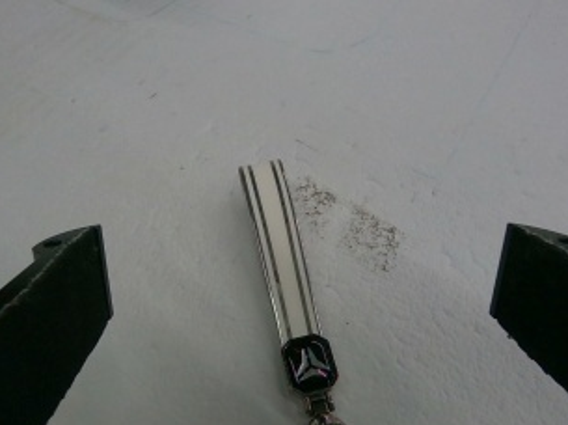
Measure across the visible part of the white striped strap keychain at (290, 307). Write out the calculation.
Real size ≈ 1.3 cm
Endpoints: (274, 312), (312, 302)
Size in the image = √((312 - 274)² + (312 - 302)²) = 39 px
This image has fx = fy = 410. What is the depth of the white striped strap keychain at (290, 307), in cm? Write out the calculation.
Distance = focal length × real size / size in the image = 410 × 1.3 / 39 = 13.7 cm
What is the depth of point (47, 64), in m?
0.23
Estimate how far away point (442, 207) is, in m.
0.17
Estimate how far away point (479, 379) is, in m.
0.13
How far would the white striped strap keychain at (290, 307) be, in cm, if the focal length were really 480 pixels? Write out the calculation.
Distance = focal length × real size / size in the image = 480 × 1.3 / 39 = 16.0 cm
